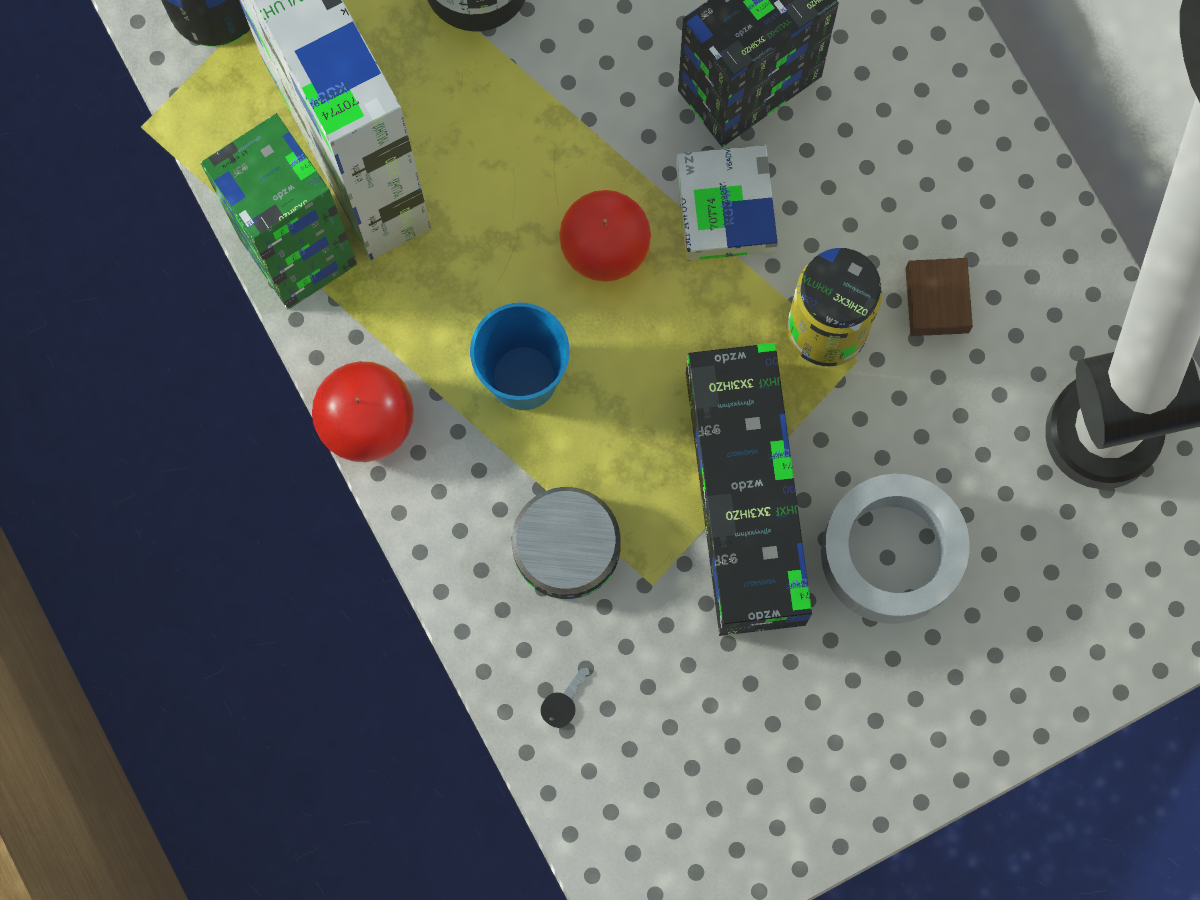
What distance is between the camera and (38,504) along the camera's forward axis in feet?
8.836

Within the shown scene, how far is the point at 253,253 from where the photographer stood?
2044mm

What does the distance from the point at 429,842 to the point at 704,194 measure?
0.835 metres

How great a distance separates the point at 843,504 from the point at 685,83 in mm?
365

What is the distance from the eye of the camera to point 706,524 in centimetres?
205.4

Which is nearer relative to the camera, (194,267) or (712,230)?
(712,230)

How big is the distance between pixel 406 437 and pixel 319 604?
64.8 cm

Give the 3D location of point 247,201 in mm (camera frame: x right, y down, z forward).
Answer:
(-257, -181, 1912)

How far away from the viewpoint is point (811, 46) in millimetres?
2042

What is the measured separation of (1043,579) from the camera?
2068mm

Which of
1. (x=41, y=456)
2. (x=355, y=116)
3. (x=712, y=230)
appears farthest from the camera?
(x=41, y=456)

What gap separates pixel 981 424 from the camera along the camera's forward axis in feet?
6.863

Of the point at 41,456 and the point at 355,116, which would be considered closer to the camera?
the point at 355,116

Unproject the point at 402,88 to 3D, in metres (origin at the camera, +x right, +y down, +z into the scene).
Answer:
(-0.162, -0.296, 2.148)

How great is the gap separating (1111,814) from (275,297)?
1.048m

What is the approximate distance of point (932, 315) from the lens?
2.084 meters

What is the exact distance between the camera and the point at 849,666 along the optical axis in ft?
6.743
